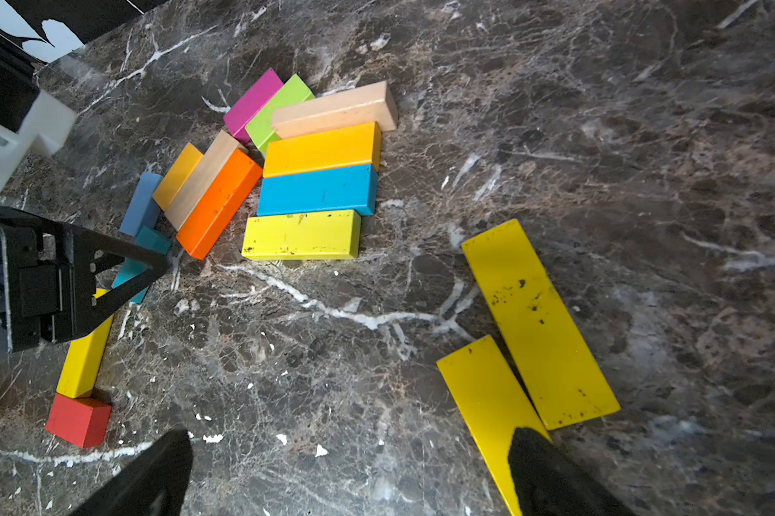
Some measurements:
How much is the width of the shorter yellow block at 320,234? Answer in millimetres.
30 mm

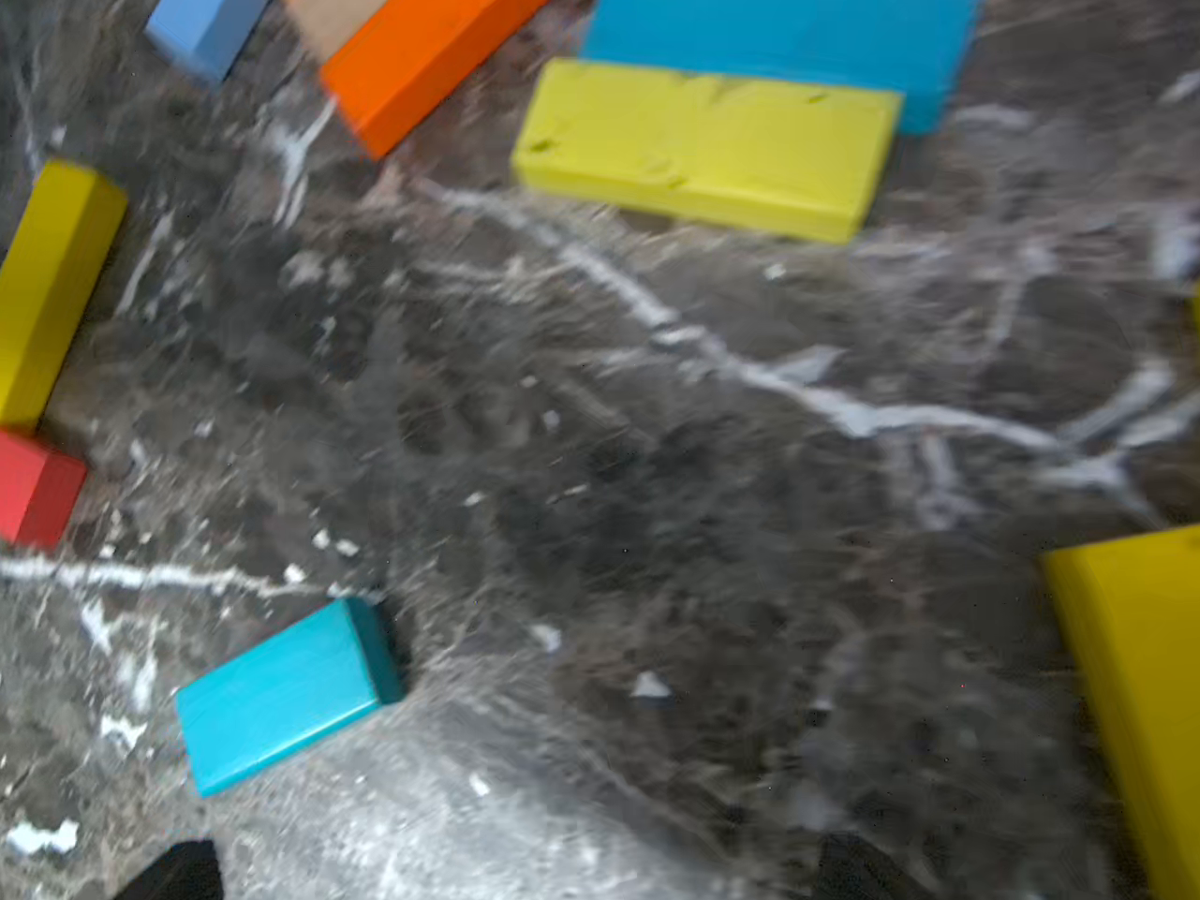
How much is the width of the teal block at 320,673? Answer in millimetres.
29 mm

